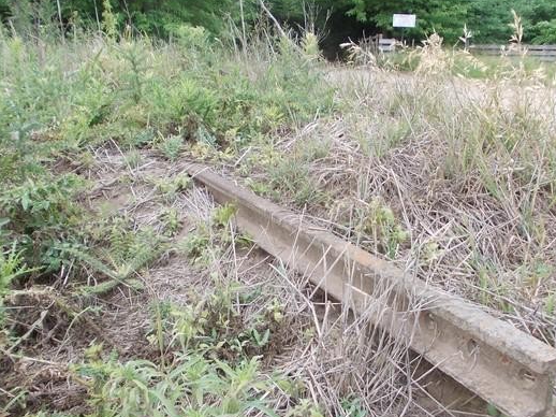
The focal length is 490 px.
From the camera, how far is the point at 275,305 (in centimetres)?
228

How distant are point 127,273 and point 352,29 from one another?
72.1 ft

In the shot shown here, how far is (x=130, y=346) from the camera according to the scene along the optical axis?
7.29ft

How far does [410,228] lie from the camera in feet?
8.34

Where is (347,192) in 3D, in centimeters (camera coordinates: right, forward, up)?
(41, 291, 9)

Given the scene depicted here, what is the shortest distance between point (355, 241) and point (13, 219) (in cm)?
182

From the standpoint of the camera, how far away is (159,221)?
3.12m

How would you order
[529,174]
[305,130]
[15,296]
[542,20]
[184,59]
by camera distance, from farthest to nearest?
[542,20]
[184,59]
[305,130]
[529,174]
[15,296]

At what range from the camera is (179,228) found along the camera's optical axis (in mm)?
3061

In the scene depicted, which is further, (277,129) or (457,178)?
(277,129)

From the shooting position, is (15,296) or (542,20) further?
(542,20)

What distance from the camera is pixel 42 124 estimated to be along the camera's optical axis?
10.1 ft

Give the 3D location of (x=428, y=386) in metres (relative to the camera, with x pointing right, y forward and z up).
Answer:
(0.61, 1.92, -0.71)

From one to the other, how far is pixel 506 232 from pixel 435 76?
4.82ft

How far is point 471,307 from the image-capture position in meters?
1.89

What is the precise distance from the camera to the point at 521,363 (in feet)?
5.18

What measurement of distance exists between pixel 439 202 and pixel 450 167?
0.79 feet

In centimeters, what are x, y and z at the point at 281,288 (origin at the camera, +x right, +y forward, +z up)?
(2, 246, -40)

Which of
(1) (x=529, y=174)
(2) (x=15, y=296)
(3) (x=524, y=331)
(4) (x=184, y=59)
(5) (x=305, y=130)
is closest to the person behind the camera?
(3) (x=524, y=331)

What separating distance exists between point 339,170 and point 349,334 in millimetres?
1263

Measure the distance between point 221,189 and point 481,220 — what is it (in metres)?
1.57

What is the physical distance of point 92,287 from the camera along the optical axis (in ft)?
8.24

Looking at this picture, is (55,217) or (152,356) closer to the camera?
(152,356)
